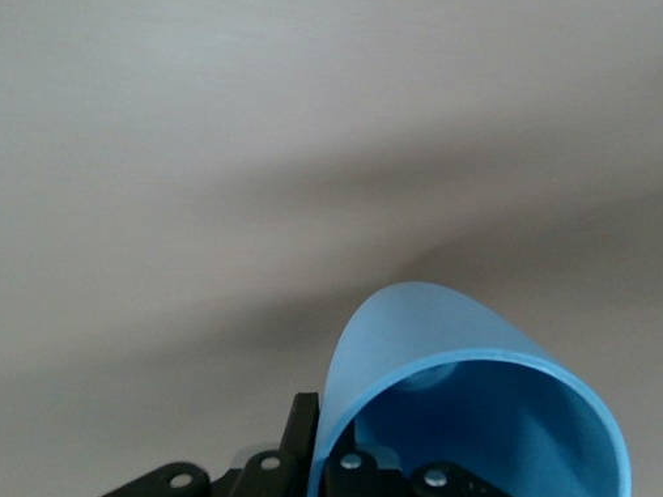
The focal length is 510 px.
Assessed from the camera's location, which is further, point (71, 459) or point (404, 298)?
point (71, 459)

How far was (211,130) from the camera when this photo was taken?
0.26m

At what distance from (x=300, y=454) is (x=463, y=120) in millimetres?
195

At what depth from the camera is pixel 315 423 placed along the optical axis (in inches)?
6.00

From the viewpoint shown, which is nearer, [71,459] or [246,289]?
[246,289]

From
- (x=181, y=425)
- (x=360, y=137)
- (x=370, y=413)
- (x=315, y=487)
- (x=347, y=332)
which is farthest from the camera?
(x=181, y=425)

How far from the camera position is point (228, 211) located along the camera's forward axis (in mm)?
275

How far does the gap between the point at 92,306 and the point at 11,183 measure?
77 millimetres

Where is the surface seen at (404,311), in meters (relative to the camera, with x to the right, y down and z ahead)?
(0.028, 0.024, 0.190)

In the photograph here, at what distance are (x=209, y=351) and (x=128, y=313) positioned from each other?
0.05 metres

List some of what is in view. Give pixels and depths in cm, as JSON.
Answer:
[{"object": "blue cup", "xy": [455, 344], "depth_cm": 13.7}]

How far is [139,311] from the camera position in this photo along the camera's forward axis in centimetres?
29.3

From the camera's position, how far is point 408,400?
0.794ft

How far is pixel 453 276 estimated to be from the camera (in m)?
0.29

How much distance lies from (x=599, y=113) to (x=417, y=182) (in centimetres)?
10.4

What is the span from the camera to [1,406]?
12.22 inches

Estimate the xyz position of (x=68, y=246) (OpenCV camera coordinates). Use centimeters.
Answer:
(-14.2, -0.1, 28.0)

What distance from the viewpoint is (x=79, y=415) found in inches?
12.38
